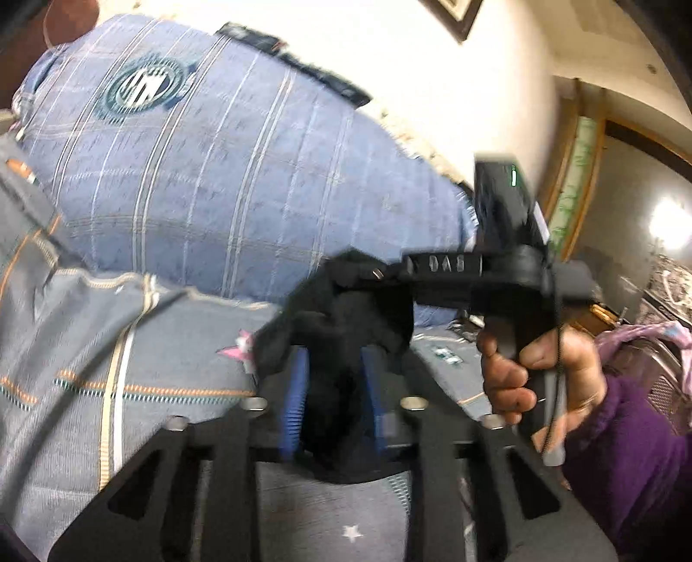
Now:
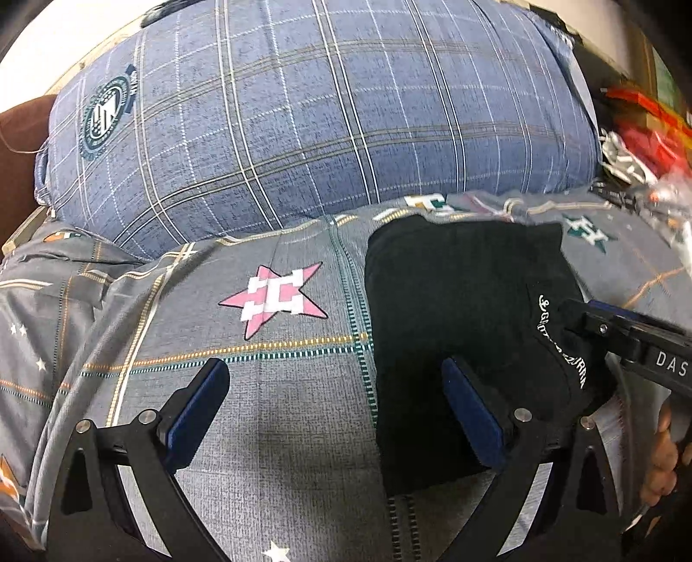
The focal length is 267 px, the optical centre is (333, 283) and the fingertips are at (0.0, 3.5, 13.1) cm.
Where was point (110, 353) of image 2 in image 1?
[88, 367]
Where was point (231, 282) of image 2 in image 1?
[217, 335]
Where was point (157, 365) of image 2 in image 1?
[161, 395]
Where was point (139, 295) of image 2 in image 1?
[124, 312]
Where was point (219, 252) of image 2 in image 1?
[187, 301]
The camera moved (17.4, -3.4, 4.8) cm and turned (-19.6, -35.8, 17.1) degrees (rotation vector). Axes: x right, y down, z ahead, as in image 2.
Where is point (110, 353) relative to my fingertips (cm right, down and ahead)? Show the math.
Match in image 1: (88, 367)
Lens distortion: too large to triangulate
Estimated depth ≈ 20.1 cm
Right of the camera ≈ -23.6 cm
Down from the camera ≈ 7.4 cm
Offset = (right, down, depth) - fingertips = (-23.6, 7.4, 20.1) - (0.0, 3.5, 13.1) = (-23.6, 3.9, 7.0) cm
Would the fingertips close on that exact spot? no
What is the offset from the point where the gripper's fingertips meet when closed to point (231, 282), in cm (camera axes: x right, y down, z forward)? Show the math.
Match in image 1: (217, 335)
Lens distortion: small
Without the rotation = (217, 335) rotated by (19.6, 35.8, -17.1) degrees = (396, 246)
Parallax in x = 396 - 231 = 165 px
Pixels from centre = 396 - 333 = 63 px
Depth = (focal length * move right - pixels from centre * move ahead) / parallax = (267 * 17.4 - 63 * 4.8) / 165 = (4645.8 - 302.4) / 165 = 4343.4 / 165 = 26.3 cm
Right of the camera ≈ -10.7 cm
Down from the camera ≈ -0.1 cm
Offset = (right, down, depth) - fingertips = (-10.7, -0.1, 26.3) - (0.0, 3.5, 13.1) = (-10.7, -3.6, 13.2) cm
Would the fingertips close on that exact spot? no
